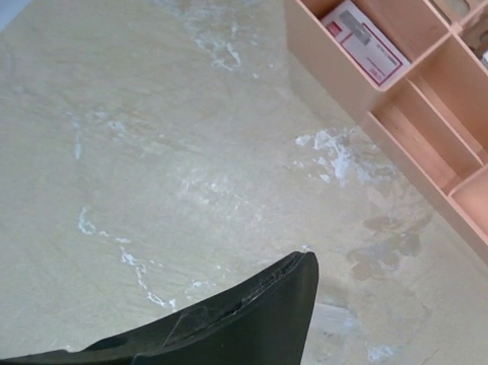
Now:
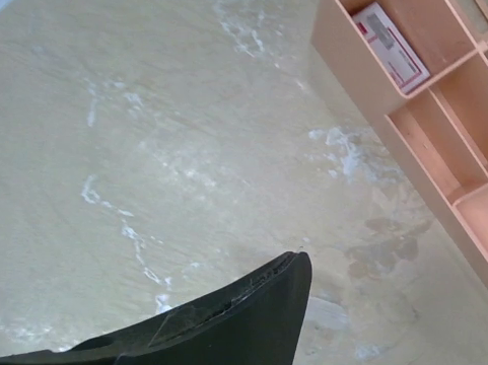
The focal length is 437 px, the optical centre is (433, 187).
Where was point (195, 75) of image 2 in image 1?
[175, 96]
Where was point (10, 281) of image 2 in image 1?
[19, 319]
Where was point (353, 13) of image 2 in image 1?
[325, 13]
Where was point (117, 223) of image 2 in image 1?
[115, 251]
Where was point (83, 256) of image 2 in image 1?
[87, 287]
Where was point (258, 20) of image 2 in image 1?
[231, 33]
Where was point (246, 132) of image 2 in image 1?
[232, 146]
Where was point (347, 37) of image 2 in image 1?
[316, 37]
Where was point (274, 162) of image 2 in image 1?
[264, 173]
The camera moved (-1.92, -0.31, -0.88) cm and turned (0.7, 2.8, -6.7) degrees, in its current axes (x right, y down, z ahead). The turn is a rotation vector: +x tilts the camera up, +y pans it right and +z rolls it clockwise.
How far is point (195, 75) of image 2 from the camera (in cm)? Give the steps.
In image 1: (175, 96)
Lens distortion: small
Corrected for the turn = (175, 96) rotated by (-0.7, -2.8, 6.7) degrees = (159, 67)
Parallax in x = 159 - 195 = -36 px
Pixels from centre = 159 - 433 = -274 px
Depth = (focal length * move right - pixels from centre * move ahead) / parallax = (437 * (-1.92) - (-274) * (-0.88)) / (-36) = (-839.04 - 241.12) / (-36) = -1080.16 / (-36) = 30.0 cm
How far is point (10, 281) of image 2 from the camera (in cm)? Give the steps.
In image 1: (19, 319)
Lens distortion: too large to triangulate
Estimated depth ≈ 25.9 cm
